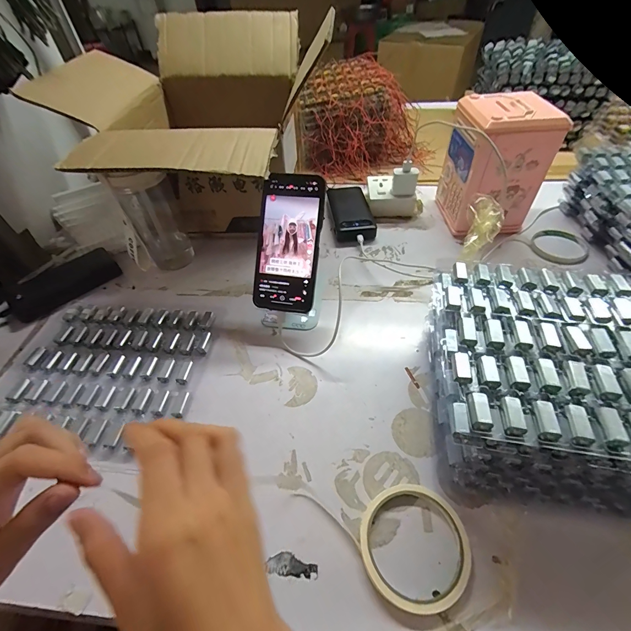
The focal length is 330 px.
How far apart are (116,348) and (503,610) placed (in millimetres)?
494

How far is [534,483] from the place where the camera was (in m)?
0.29

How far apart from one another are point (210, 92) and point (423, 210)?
46.5cm

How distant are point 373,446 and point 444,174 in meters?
0.49

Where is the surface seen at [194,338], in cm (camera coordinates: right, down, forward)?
(-16.5, 3.2, 44.6)

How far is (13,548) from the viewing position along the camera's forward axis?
0.18 metres

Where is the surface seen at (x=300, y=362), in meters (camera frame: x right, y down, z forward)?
(-0.019, 0.061, 0.424)

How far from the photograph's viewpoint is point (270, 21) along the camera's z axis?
0.59 metres

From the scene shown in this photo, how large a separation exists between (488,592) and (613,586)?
0.10m

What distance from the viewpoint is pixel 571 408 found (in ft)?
0.87

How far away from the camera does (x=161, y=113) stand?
0.62m

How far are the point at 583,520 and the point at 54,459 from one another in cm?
41.4

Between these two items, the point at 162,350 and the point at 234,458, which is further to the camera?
the point at 162,350

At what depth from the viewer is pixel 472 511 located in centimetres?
30.4

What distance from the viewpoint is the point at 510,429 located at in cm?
25.6

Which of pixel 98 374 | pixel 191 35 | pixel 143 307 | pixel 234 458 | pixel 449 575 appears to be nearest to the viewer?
pixel 234 458

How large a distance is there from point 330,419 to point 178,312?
0.27 m

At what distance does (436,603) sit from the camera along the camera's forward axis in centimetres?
25.9

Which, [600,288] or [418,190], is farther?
[418,190]

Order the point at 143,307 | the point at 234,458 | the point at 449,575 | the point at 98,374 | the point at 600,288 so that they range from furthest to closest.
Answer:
the point at 143,307, the point at 98,374, the point at 600,288, the point at 449,575, the point at 234,458

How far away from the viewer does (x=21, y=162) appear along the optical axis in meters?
0.59

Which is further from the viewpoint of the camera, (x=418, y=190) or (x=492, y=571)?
(x=418, y=190)

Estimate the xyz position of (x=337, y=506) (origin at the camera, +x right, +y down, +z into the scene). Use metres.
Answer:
(0.021, 0.183, 0.313)
